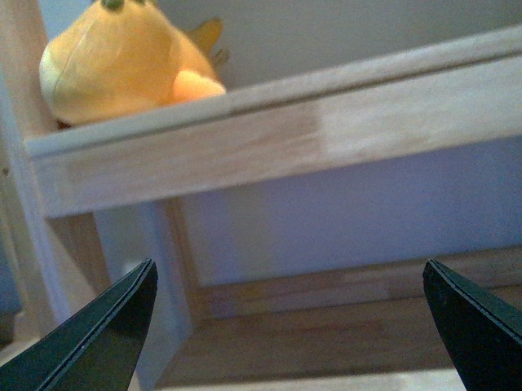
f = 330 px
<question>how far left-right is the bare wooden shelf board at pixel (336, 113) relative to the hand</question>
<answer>right 4.5 centimetres</answer>
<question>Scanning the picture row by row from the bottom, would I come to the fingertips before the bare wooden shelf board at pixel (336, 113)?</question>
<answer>yes</answer>
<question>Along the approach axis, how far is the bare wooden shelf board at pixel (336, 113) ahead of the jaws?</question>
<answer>15.4 centimetres</answer>
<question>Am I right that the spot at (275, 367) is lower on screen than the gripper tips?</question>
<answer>yes</answer>
